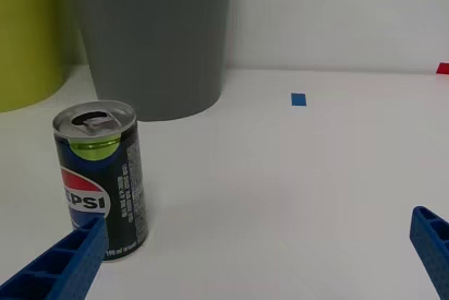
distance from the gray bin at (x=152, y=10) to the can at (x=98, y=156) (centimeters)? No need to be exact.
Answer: Somewhere around 21 cm.
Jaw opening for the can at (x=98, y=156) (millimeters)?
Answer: Around 49 mm across.
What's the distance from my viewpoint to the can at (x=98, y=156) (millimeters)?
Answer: About 264 mm.
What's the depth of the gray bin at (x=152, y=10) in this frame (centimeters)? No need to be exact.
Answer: The depth is 43 cm.
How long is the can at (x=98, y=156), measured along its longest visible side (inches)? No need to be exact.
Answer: It's about 4 in long.
